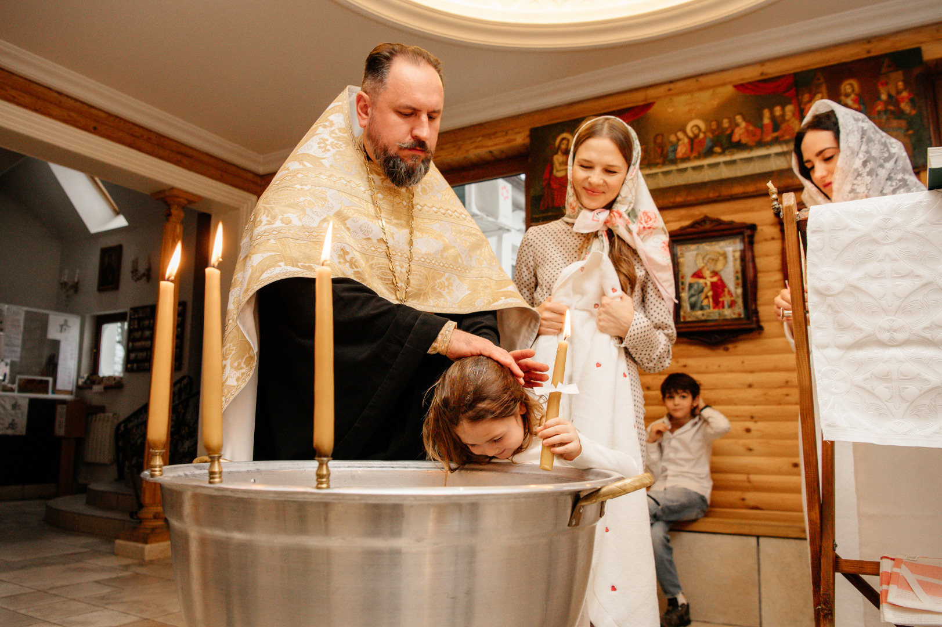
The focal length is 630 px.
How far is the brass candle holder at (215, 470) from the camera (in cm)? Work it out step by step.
Opposite edges: (215, 454), (215, 483)
True size: about 3.4 cm
Size in the image = 483 - 454 = 29 px
Distance from the camera = focal length * true size / size in the image = 630 * 3.4 / 29 = 73.9 cm
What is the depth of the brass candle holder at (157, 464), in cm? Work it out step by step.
Opposite edges: (157, 449), (155, 477)
True size: about 3.3 cm
Size in the image = sqrt((157 - 155)^2 + (477 - 449)^2) = 28 px
Distance from the camera = focal length * true size / size in the image = 630 * 3.3 / 28 = 74.2 cm
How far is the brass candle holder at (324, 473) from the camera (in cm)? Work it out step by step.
Opposite edges: (323, 457), (323, 489)
True size: about 3.2 cm
Size in the image = 489 - 457 = 32 px
Distance from the camera = focal length * true size / size in the image = 630 * 3.2 / 32 = 63.0 cm
